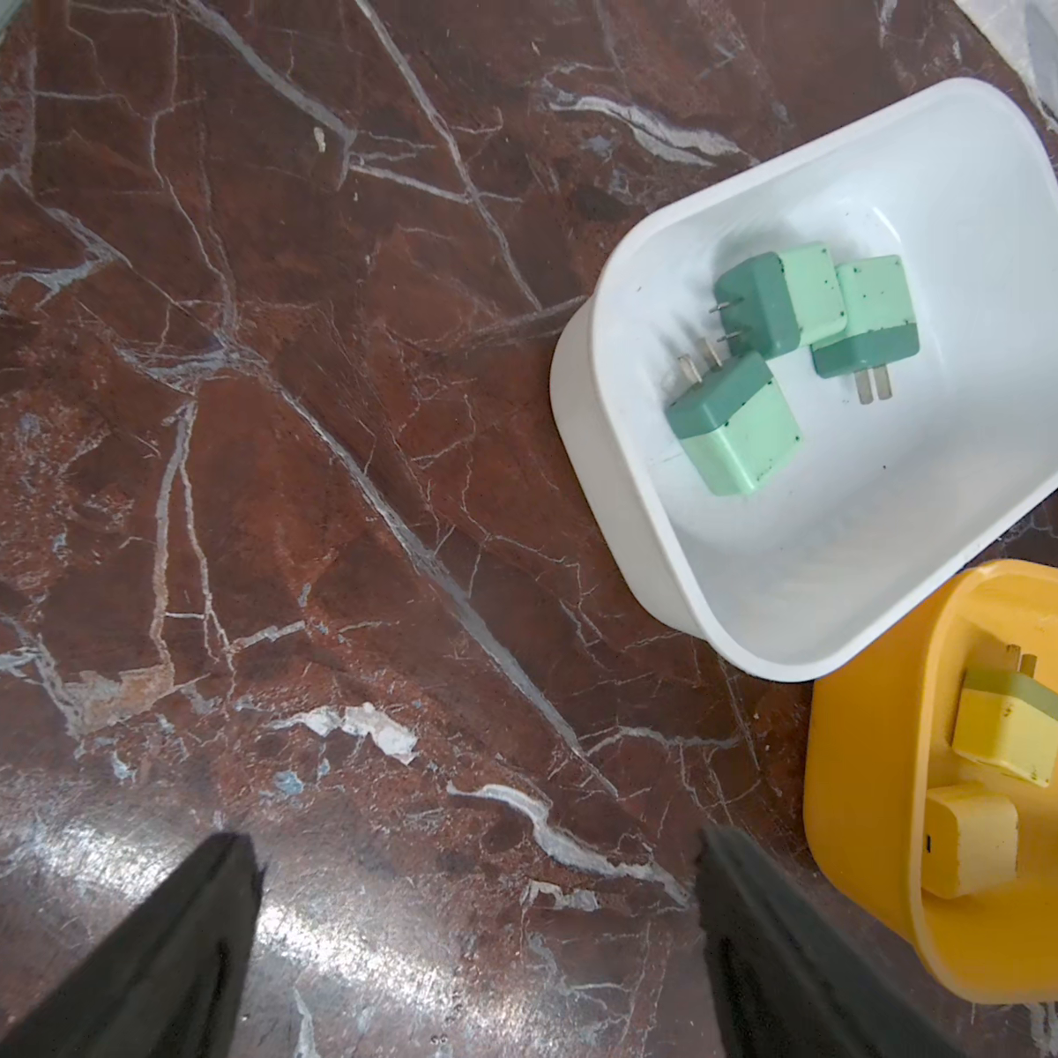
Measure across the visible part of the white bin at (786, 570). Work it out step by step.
Actual size ≈ 16.0 cm
Edges: (746, 171), (935, 588)
Size in pixels = sqrt((935 - 746)^2 + (588 - 171)^2) = 458 px
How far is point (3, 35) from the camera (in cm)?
20.0
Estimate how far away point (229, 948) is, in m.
0.087
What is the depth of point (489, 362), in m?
0.247
